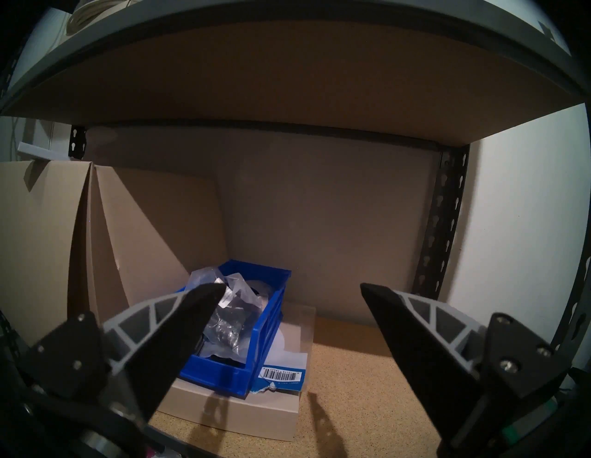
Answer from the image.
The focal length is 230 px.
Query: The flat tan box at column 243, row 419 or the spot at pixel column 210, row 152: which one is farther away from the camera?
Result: The spot at pixel column 210, row 152
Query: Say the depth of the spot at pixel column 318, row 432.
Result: 21.0 centimetres
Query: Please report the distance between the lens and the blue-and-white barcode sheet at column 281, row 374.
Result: 23.3 centimetres
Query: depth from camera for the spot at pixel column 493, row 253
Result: 39.2 centimetres
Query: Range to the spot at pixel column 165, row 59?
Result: 18.1 centimetres
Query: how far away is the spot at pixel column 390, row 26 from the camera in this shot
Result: 11.3 centimetres
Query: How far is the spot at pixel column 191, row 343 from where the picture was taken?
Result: 8.2 centimetres
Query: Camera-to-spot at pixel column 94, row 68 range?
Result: 17.7 centimetres
